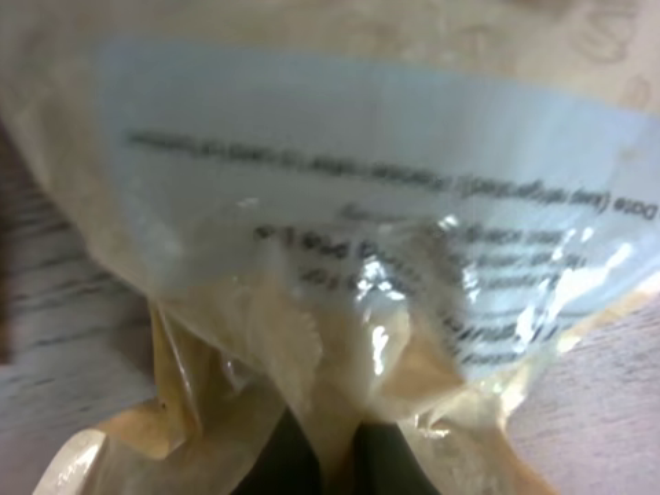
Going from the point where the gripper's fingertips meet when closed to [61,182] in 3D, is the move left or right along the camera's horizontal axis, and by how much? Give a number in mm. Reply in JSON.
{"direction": "left", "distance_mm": 55}

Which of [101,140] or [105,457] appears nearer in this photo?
[101,140]

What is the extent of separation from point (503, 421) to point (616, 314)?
4.3cm

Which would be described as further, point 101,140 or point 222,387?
point 222,387

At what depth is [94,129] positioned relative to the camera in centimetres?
8.6

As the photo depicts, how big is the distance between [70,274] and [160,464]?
0.191ft

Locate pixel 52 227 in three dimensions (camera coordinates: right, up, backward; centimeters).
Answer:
(-5.9, 0.4, -9.5)

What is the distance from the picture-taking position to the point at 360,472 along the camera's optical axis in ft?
0.207

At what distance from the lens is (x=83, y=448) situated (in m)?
0.124

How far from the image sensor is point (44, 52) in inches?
3.09

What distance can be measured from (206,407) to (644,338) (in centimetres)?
11.6

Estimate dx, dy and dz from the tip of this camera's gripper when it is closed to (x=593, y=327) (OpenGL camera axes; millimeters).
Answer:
(67, 14, -19)

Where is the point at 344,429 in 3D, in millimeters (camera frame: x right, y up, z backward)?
(2, -30, -74)

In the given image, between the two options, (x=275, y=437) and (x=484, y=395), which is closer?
(x=275, y=437)

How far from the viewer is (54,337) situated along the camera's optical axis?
0.357ft

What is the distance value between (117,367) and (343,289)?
0.062 meters

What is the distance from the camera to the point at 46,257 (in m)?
0.099

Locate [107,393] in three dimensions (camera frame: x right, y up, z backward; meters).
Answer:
(-0.059, -0.039, -0.118)

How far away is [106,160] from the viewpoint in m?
0.089

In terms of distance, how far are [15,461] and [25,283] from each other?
0.211ft

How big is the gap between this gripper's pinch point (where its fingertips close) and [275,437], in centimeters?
2.7

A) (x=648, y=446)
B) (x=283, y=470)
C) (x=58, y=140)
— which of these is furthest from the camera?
(x=648, y=446)

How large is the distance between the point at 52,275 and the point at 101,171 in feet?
0.096

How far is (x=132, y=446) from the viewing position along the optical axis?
0.399 feet

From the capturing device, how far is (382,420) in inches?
2.99

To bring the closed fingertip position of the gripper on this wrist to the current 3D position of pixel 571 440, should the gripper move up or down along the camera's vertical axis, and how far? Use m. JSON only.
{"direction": "down", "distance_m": 0.024}

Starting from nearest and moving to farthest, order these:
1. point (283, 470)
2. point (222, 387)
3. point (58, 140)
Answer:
point (283, 470) → point (58, 140) → point (222, 387)
